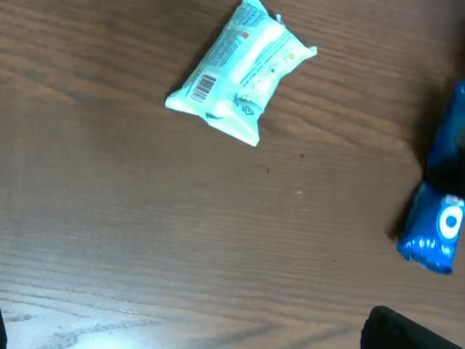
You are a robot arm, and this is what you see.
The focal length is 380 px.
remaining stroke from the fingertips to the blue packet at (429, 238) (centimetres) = 23
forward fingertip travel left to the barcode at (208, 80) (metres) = 0.25
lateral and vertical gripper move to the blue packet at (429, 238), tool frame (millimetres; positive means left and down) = [-237, 123]
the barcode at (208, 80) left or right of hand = right
